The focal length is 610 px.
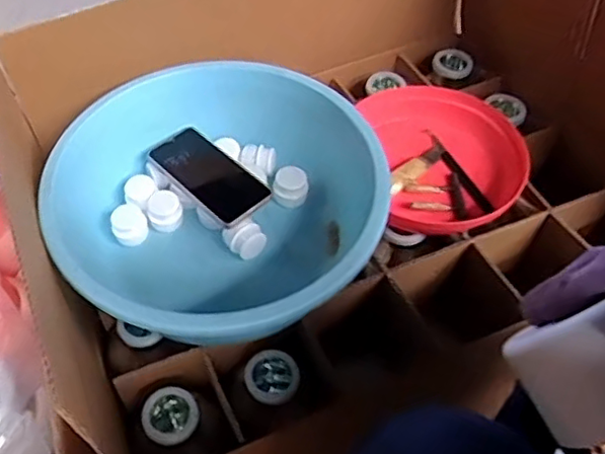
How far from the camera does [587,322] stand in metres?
0.337

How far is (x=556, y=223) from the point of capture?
78.6 centimetres

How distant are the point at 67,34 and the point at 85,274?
0.304 m

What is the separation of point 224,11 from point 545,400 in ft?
2.059

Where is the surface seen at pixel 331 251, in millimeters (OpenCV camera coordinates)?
(32, 28, 728)

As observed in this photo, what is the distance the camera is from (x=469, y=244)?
2.497ft

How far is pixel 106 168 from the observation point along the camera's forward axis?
28.36 inches

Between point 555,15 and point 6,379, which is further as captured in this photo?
point 555,15

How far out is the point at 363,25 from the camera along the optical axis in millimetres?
950

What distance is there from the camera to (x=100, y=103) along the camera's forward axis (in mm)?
676

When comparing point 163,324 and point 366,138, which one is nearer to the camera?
point 163,324

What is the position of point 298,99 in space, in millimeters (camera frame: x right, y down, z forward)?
(-7, -155, 735)

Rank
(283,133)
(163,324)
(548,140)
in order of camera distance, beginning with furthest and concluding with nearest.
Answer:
1. (548,140)
2. (283,133)
3. (163,324)

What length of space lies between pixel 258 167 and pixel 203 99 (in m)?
0.111

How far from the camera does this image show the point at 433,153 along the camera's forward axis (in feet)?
2.763

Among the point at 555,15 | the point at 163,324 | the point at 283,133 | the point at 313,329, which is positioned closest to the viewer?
the point at 163,324

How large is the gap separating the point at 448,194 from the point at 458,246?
0.074m

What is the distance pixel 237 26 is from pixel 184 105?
6.67 inches

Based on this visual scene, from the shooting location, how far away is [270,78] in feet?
2.397

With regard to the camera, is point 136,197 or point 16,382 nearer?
point 16,382

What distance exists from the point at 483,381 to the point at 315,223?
9.99 inches

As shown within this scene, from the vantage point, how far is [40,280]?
0.551 metres

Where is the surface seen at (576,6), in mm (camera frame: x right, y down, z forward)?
(413, -341, 985)
